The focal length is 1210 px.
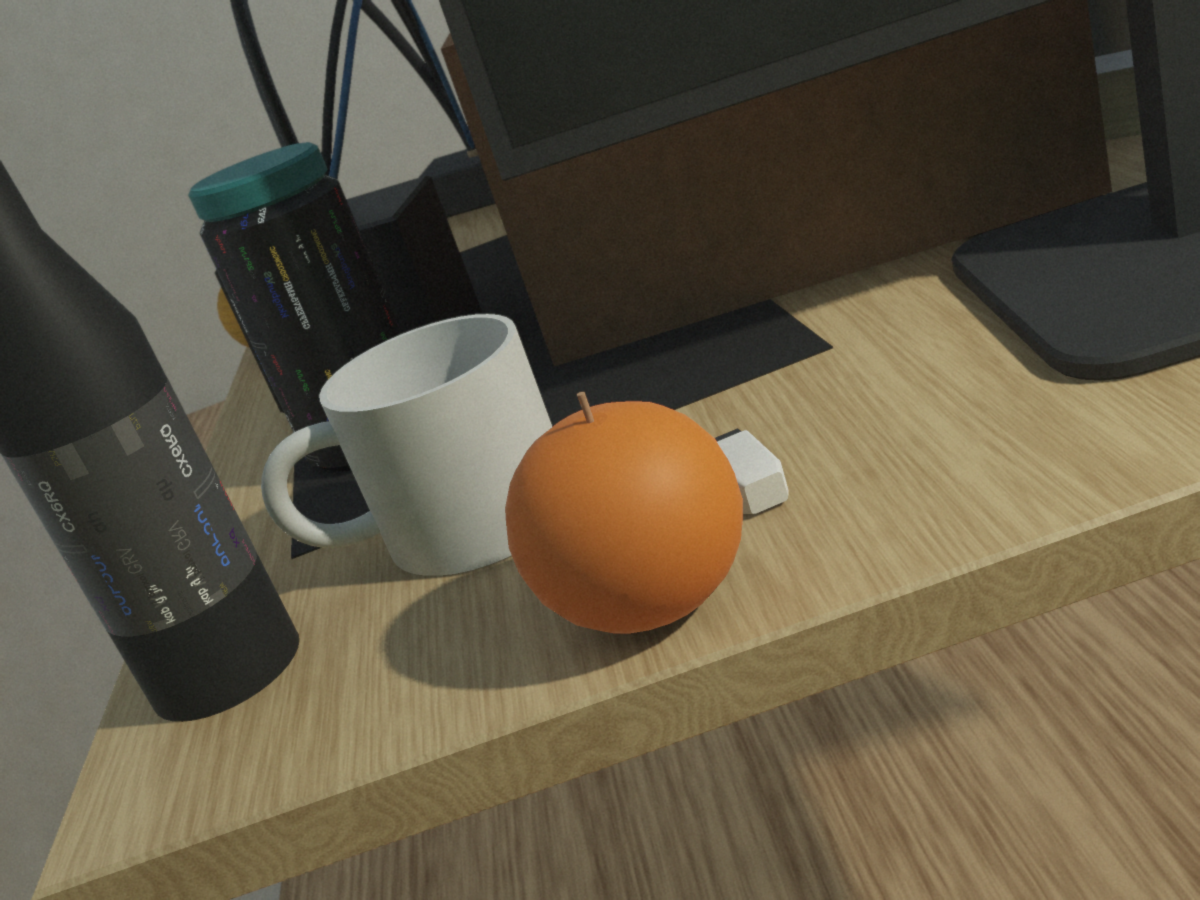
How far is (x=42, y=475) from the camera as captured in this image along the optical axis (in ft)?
1.321

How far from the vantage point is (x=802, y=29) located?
47.1cm

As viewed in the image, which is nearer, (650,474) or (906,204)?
(650,474)

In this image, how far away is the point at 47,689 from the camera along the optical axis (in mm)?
1024

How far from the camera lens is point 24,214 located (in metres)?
0.392

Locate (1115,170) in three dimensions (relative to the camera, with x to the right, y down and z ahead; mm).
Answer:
(275, -149, 648)

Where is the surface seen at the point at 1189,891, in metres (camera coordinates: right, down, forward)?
(0.495, 0.371, 1.019)

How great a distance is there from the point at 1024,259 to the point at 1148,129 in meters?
0.074

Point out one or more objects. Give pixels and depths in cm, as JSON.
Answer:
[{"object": "plug", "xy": [754, 471], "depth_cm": 44.7}, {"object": "jar", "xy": [294, 275], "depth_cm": 55.6}]

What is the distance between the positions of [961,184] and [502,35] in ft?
0.874

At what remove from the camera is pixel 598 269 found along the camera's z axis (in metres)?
0.625

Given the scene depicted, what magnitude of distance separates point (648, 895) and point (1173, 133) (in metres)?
0.918

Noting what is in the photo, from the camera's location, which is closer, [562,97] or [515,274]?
[562,97]

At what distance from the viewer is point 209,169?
2.839 meters

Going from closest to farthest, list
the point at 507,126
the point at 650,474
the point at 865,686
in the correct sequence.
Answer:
1. the point at 650,474
2. the point at 507,126
3. the point at 865,686

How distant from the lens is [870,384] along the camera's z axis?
0.516 metres

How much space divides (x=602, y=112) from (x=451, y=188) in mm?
557

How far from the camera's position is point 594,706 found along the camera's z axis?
1.264 feet
